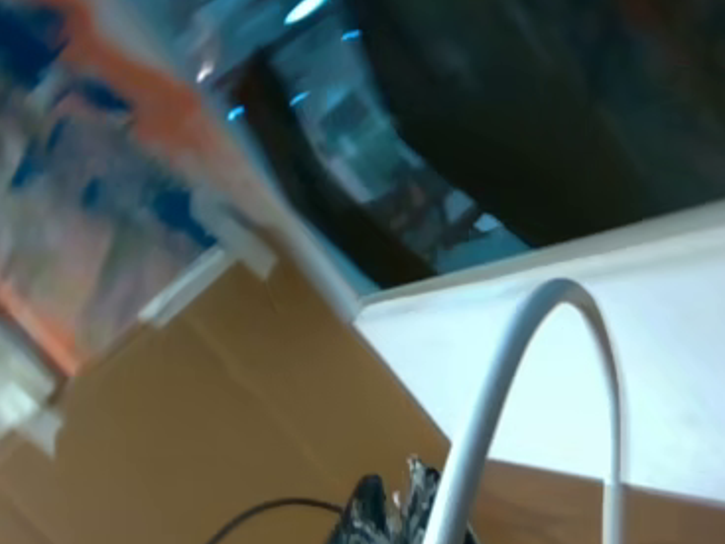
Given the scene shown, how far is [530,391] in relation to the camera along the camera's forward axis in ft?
2.95

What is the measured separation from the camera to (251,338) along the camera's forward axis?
1145 mm

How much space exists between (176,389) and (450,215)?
541 mm

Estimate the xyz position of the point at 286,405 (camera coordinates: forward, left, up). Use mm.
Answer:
(1161, 136, -242)

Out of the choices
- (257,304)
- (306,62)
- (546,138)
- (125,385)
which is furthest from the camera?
(257,304)

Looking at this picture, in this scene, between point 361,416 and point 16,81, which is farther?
point 361,416

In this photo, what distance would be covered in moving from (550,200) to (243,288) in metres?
0.57

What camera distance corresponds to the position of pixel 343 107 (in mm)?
982

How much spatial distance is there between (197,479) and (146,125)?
0.59m

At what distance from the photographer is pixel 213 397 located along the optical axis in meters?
1.11

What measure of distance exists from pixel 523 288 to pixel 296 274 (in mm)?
519

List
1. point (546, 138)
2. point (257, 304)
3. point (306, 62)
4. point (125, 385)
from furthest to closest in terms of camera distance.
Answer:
1. point (257, 304)
2. point (125, 385)
3. point (306, 62)
4. point (546, 138)

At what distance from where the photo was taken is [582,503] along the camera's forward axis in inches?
35.99

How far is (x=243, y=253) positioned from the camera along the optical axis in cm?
112.7

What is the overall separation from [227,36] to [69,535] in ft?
2.65

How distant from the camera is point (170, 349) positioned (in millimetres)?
1084

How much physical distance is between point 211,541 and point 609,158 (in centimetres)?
87.1

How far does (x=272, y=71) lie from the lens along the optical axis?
1.00 metres

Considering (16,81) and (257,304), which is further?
(257,304)

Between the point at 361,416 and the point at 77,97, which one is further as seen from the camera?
the point at 361,416

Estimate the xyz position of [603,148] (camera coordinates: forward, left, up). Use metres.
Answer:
(0.742, -0.283, 0.144)

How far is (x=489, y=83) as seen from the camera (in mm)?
807

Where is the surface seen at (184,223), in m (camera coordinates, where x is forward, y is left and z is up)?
(1.083, 0.297, 0.080)
